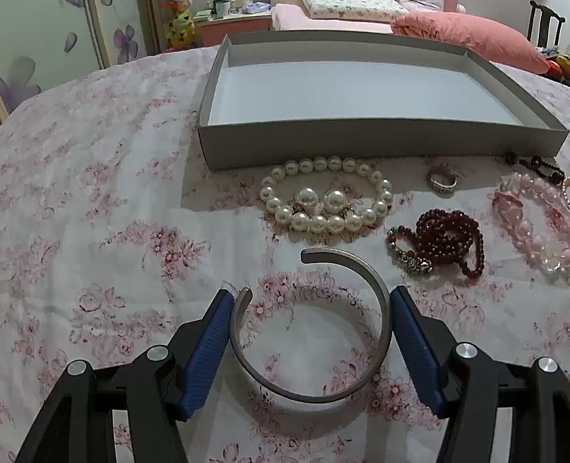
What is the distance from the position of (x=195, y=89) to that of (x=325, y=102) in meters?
0.131

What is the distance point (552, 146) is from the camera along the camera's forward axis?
18.4cm

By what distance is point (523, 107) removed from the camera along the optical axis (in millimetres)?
226

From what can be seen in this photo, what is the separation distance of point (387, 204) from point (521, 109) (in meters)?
0.240

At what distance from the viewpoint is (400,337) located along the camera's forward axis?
98 millimetres

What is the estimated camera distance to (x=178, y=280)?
0.140m

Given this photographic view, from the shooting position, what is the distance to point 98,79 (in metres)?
0.325

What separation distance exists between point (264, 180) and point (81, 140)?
20.0cm

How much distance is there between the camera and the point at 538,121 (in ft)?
0.687

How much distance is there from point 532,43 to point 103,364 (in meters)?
2.964

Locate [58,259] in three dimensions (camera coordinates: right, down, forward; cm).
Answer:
(-14.4, 1.9, 14.7)

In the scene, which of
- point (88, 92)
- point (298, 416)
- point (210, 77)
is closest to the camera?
point (298, 416)

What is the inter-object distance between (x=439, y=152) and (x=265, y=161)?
4.87 inches

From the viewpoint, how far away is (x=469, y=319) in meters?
0.120

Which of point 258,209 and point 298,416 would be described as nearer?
point 298,416

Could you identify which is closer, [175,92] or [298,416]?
[298,416]

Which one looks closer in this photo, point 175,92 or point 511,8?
point 175,92

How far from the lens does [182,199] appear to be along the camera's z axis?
0.568 feet

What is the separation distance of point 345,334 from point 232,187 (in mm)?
107

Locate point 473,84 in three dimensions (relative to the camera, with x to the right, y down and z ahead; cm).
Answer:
(22.9, -18.1, 27.9)

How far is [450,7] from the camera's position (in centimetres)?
155.6

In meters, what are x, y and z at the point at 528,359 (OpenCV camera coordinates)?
(0.120, 0.068, 0.102)

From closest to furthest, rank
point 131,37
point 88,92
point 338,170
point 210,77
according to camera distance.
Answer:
point 338,170, point 210,77, point 88,92, point 131,37
